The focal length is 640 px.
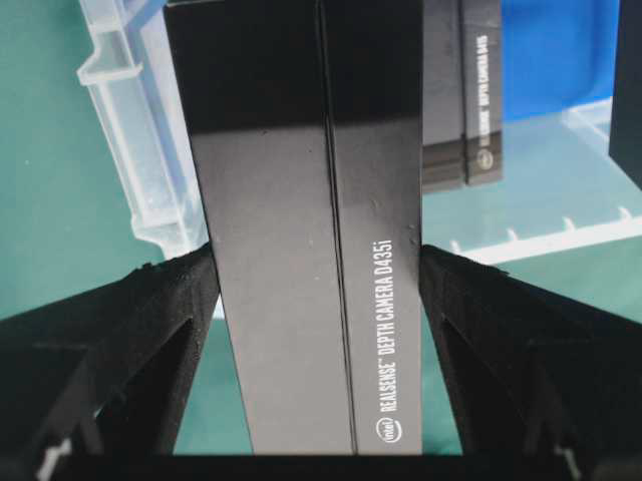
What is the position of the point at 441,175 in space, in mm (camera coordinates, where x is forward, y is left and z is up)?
(365, -75, 34)

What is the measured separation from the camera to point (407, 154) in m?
0.145

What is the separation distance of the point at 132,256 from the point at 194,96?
368 millimetres

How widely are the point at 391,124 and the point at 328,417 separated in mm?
85

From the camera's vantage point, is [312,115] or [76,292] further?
[76,292]

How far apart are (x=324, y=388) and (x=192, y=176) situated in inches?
7.41

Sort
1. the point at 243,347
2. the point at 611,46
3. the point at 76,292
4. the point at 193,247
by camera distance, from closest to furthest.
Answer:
the point at 243,347 < the point at 193,247 < the point at 611,46 < the point at 76,292

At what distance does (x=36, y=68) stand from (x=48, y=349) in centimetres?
36.8

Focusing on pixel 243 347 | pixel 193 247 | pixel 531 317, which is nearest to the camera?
pixel 531 317

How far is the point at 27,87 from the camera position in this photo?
41.7 cm

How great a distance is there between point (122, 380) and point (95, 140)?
362 millimetres

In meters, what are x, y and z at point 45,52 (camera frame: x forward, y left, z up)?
(0.408, 0.170, 0.118)

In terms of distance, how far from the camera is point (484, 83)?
34.2 centimetres

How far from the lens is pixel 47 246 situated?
1.558 ft

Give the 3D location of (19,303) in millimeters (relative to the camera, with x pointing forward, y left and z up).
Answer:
(497, 227, -53)

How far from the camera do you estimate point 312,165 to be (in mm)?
146

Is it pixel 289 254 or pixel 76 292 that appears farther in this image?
pixel 76 292

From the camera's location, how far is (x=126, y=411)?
0.129 metres

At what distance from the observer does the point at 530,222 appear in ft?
1.160

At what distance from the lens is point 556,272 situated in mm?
549

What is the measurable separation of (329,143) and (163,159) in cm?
16.7

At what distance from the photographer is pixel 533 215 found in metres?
0.359

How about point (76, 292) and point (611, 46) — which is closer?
point (611, 46)
